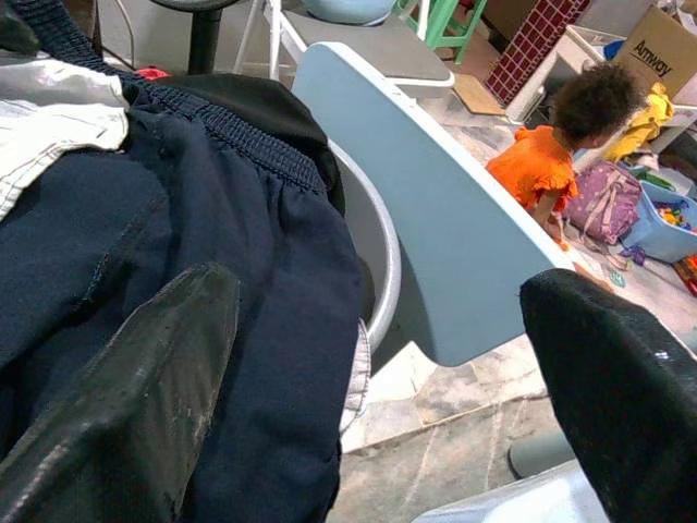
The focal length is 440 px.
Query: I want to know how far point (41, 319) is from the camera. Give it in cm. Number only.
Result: 20.5
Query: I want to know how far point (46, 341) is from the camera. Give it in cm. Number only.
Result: 20.4
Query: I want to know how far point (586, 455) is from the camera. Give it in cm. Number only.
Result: 8.0
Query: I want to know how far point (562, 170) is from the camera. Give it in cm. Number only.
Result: 119.5
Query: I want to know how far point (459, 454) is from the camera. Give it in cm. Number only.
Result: 94.4
